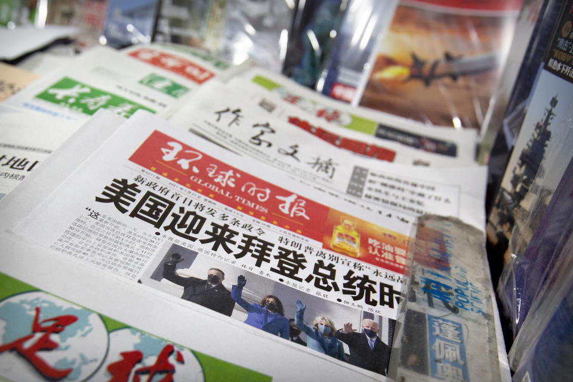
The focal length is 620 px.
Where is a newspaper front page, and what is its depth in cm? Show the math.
Pixel: (335, 162)
Edges: (179, 110), (483, 215)
Size in the image = sqrt((483 - 179)^2 + (215 - 110)^2) = 322 px
Actual size: about 27.0 cm
Depth = focal length * actual size / size in the image = 620 * 27.0 / 322 = 52.0 cm
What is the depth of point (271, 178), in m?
0.480
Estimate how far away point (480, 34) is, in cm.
65.5
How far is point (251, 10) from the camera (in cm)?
67.6
